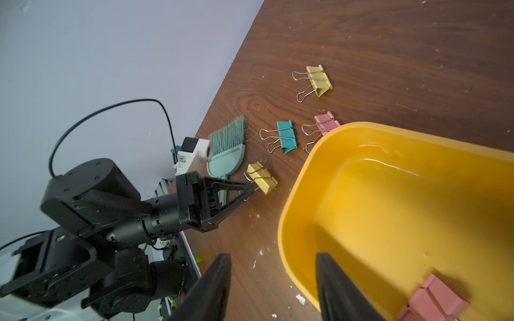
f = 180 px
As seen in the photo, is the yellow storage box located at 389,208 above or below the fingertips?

Above

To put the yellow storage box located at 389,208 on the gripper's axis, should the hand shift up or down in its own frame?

Down

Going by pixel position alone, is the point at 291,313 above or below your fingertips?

Below

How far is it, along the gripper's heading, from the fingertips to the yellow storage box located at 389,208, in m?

~0.097 m

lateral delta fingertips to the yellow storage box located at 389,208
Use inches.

Right 5.4 in

